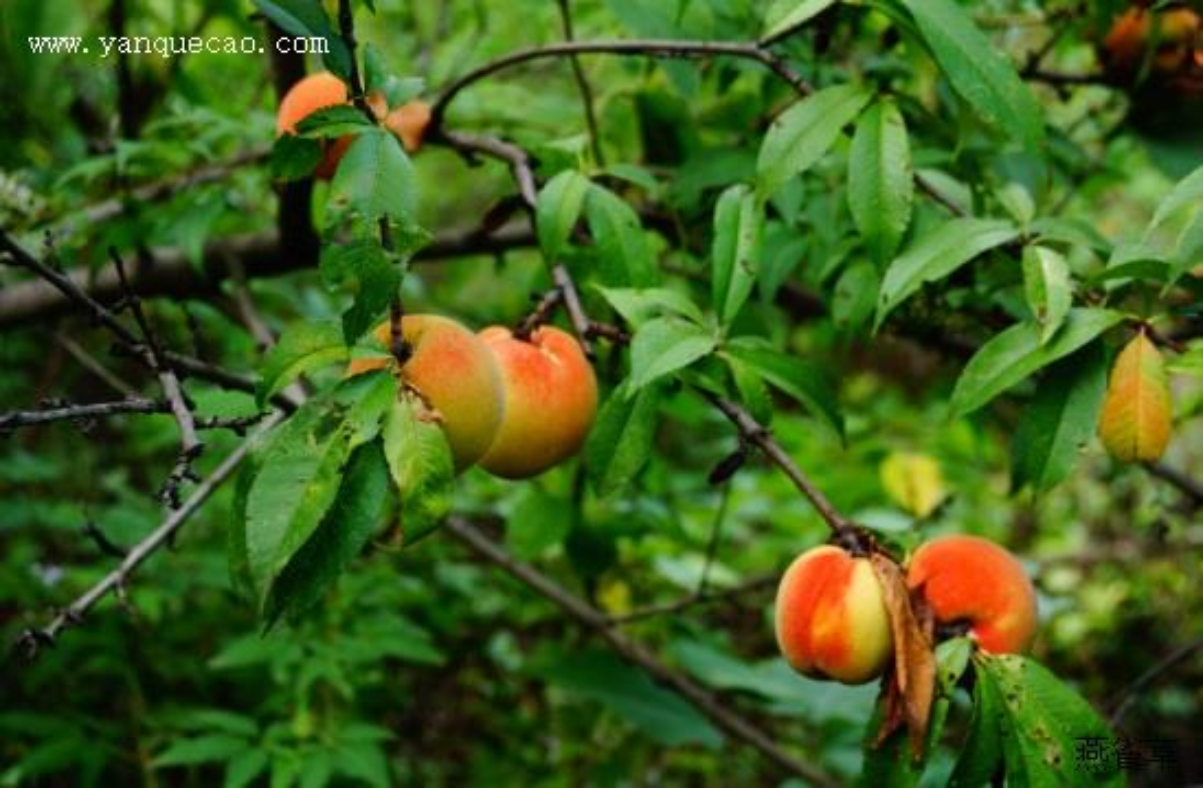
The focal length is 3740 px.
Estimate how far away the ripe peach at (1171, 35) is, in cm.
172.6
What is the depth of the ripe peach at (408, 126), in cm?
161.0
